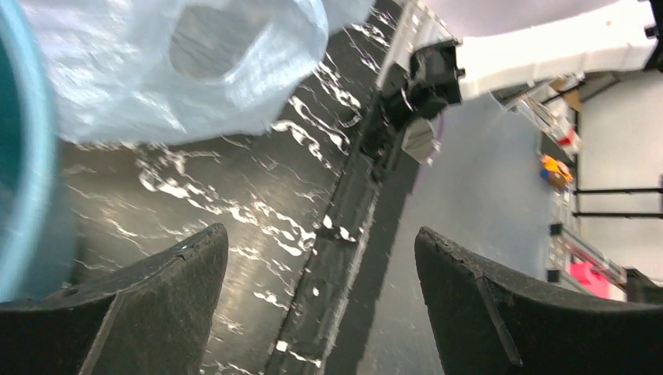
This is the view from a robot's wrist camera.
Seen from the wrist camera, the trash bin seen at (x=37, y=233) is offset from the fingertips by 8.6 cm left.
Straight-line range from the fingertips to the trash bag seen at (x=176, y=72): 17.3 cm.
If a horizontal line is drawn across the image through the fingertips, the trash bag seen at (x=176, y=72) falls above it.
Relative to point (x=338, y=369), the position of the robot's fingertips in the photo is higher.
